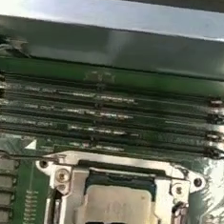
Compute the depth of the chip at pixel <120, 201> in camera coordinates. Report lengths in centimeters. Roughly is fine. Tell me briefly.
The chip at pixel <120, 201> has a depth from the camera of 23 centimeters.
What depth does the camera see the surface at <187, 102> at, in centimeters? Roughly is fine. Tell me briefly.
From where the picture was taken, the surface at <187, 102> is about 23 centimeters away.
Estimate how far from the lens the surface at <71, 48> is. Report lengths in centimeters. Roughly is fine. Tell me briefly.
The surface at <71, 48> is at a depth of 20 centimeters.
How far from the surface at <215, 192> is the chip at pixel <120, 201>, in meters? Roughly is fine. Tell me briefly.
The 3D distance between the chip at pixel <120, 201> and the surface at <215, 192> comes to 0.06 meters.
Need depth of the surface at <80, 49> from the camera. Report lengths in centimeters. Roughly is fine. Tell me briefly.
Relative to the camera, the surface at <80, 49> sits at a depth of 19 centimeters.
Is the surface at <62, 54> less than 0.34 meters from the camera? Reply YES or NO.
YES
